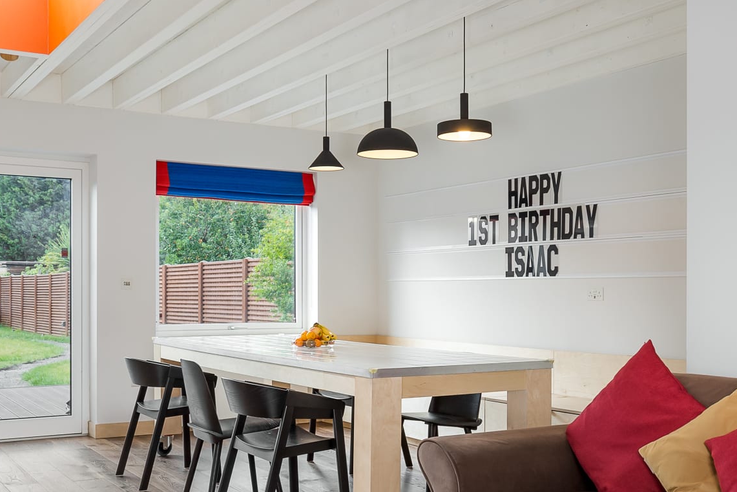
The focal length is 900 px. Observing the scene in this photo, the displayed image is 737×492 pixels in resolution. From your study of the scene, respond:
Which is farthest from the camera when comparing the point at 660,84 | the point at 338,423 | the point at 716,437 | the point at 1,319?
the point at 1,319

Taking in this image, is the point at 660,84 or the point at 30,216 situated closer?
the point at 660,84

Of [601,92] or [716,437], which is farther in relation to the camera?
[601,92]

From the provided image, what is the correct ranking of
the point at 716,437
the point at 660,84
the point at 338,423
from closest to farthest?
the point at 716,437
the point at 338,423
the point at 660,84

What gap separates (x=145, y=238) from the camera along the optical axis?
6.69 meters

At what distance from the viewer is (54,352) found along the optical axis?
6563 mm

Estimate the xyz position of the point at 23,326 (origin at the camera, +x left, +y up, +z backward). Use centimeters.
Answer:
(246, -58, -646)

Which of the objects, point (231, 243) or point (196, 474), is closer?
point (196, 474)

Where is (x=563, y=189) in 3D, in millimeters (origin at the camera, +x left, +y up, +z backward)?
(-1241, 352, -5775)

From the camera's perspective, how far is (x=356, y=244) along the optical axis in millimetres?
7658

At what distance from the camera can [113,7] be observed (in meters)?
4.26

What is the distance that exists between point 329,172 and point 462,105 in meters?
2.96

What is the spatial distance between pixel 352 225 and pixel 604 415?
15.7 feet

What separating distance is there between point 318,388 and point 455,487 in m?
1.36

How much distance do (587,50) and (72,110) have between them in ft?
11.8

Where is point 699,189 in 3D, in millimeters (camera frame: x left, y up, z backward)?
(-1240, 210, -3394)

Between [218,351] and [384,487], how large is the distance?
187 cm

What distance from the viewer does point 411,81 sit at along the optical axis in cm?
593

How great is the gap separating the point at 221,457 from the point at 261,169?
8.79 feet

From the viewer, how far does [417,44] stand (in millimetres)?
5297

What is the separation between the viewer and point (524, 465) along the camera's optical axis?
2.99 m

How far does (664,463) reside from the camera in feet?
8.83

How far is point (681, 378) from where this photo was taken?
318cm
